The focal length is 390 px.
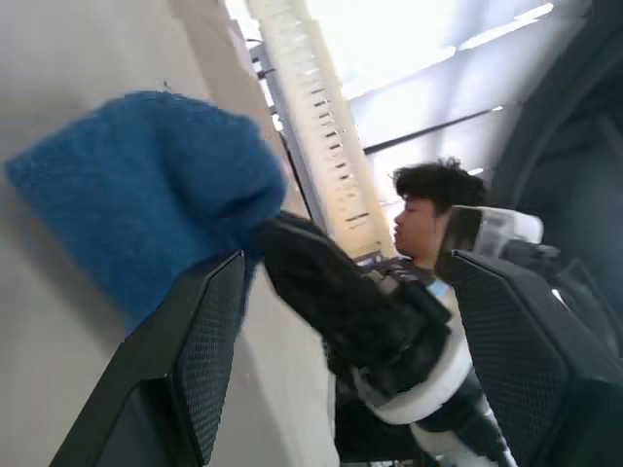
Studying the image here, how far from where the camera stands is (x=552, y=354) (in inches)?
2.40

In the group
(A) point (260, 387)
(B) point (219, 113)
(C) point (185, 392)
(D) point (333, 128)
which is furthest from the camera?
(D) point (333, 128)

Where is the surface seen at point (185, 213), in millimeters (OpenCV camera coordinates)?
(-40, -7, 121)

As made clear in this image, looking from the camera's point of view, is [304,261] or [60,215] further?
[304,261]

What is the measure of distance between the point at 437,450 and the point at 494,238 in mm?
108

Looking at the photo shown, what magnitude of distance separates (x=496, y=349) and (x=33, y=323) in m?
0.102

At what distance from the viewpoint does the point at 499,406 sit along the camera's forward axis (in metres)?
0.076

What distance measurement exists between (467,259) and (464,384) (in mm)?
103

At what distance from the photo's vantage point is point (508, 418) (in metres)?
0.073

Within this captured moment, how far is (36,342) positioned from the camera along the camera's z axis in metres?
0.085

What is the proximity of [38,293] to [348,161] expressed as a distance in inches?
10.46

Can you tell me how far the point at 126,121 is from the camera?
105 mm

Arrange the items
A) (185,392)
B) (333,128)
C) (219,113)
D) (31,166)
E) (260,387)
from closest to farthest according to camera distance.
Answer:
(185,392)
(31,166)
(219,113)
(260,387)
(333,128)

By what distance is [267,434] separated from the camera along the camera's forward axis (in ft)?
0.618

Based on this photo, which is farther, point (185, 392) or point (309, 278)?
point (309, 278)

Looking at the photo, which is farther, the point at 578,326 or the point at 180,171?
the point at 180,171

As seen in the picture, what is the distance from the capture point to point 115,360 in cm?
6.2

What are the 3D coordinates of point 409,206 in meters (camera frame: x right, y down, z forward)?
(0.249, -0.072, 0.977)

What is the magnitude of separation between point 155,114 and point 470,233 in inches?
5.36

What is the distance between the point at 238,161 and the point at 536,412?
0.100 metres

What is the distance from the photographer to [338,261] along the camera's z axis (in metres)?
0.153

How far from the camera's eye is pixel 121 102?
0.348 ft

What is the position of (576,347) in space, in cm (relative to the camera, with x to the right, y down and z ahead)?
(4.2, 1.8, 6.0)
